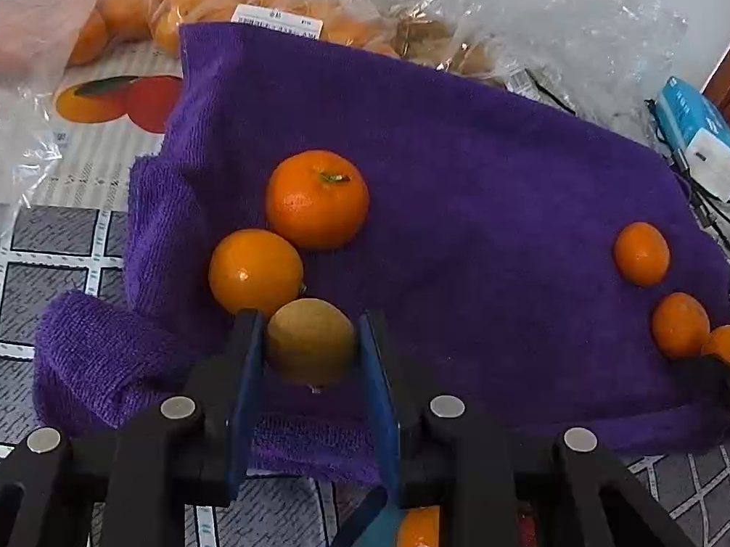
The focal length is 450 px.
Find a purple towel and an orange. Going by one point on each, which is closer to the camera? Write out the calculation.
Purple towel: pixel (500, 201), depth ≈ 23.7 cm
Orange: pixel (315, 194), depth ≈ 16.9 cm
Depths: 16.9 < 23.7
Closer: orange
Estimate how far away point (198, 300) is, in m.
0.146
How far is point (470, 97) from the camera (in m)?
0.253
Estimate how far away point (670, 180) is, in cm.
25.6
